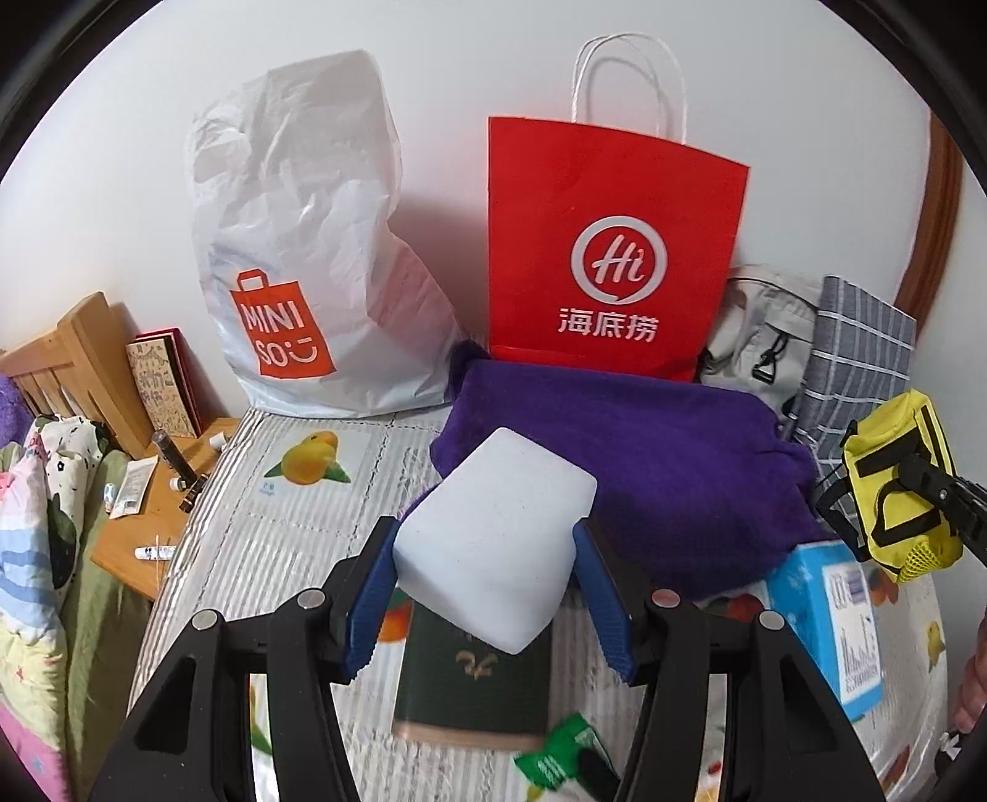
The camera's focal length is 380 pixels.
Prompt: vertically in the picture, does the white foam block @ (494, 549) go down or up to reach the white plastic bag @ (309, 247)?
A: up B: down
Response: A

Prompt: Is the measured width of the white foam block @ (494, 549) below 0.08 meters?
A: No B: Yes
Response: B

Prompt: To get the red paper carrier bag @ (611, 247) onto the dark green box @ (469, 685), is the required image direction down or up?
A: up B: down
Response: B

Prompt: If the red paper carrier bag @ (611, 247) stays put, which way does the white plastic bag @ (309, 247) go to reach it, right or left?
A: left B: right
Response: B

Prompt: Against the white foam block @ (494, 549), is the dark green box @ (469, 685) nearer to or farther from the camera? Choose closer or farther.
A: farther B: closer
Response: A

